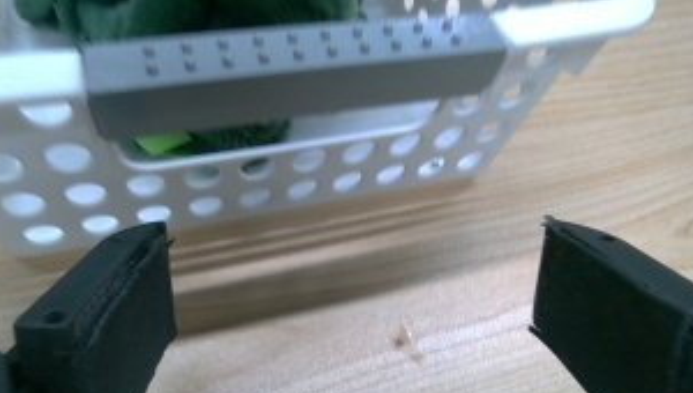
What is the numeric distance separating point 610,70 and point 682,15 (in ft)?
0.24

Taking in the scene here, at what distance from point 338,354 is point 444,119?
71 millimetres

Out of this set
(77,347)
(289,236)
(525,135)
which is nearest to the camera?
(77,347)

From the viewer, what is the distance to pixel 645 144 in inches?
8.22

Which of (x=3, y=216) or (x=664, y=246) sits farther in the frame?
(x=664, y=246)

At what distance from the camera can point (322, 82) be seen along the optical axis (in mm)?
94

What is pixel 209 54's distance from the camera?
0.09 meters

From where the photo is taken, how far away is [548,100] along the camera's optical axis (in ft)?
0.70

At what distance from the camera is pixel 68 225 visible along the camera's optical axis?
125mm

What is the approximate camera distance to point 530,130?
0.665ft

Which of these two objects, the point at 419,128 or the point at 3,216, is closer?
the point at 3,216

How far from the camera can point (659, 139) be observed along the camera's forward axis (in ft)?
0.70

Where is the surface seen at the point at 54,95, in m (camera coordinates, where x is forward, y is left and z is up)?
(0.079, 0.048, 0.016)

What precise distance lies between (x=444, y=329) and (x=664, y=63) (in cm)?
18.1

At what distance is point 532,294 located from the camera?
0.522 ft

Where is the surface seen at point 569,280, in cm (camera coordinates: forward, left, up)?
(9.2, -3.9, -1.5)

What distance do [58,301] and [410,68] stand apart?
0.07 m
